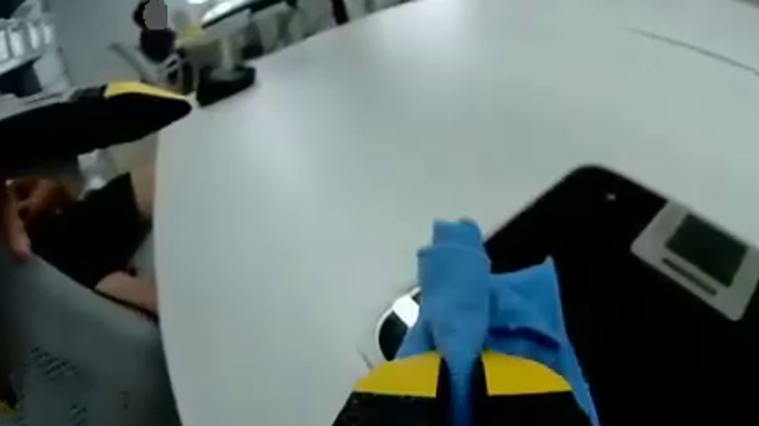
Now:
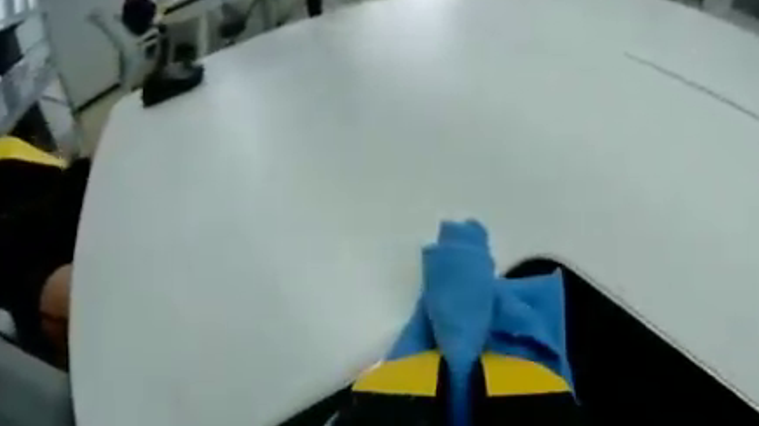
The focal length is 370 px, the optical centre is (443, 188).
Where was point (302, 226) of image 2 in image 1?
[380, 175]
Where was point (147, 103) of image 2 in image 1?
[203, 104]
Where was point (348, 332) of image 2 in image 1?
hidden
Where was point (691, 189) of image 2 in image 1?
[697, 128]
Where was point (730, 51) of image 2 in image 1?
[730, 23]
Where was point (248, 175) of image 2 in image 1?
[320, 146]
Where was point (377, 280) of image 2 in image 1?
[452, 204]
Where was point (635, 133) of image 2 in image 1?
[646, 91]
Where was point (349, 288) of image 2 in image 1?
[429, 212]
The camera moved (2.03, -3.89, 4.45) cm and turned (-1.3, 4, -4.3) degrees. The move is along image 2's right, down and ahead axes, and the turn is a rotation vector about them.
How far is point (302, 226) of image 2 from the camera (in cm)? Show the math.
Match in image 1: (380, 175)
Lens distortion: too large to triangulate
Depth by eye ≈ 19.5 cm
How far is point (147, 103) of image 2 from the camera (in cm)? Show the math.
Match in image 1: (203, 104)
Lens distortion: too large to triangulate
Depth by eye ≈ 35.2 cm
